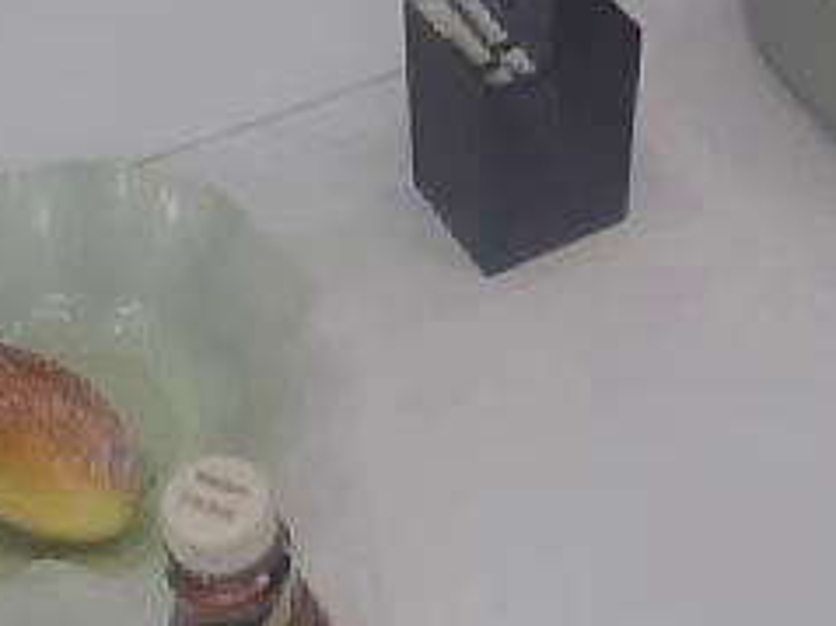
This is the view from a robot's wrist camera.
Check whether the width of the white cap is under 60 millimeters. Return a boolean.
True
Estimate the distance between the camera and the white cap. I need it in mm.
473 millimeters.
